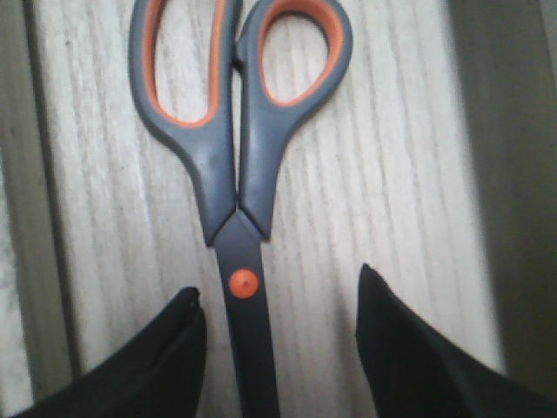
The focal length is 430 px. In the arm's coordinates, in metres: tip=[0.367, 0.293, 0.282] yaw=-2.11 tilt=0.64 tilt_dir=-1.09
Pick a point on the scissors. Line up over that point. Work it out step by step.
Scissors: pixel (237, 217)
Going straight down, the gripper lands at: (254, 309)
Error right in the picture ≈ -0.005 m
Error up in the picture ≈ 0.031 m
Picture right, in the arm's axes = (cos(yaw), sin(yaw)) = (cos(-2.11), sin(-2.11)) = (-0.513, -0.858)
Picture up, in the arm's axes = (-sin(yaw), cos(yaw)) = (0.858, -0.513)
Move = error right × picture right + error up × picture up = -0.005 × (-0.513, -0.858) + 0.031 × (0.858, -0.513) = (0.029, -0.012) m
Goal = tip + move = (0.367, 0.293) + (0.029, -0.012) = (0.396, 0.281) m
Length of the move = √(0.029² + (-0.012)²) = 0.031 m
Lined up before moving (within 0.02 m)? 0.031 ≥ 0.02, so no
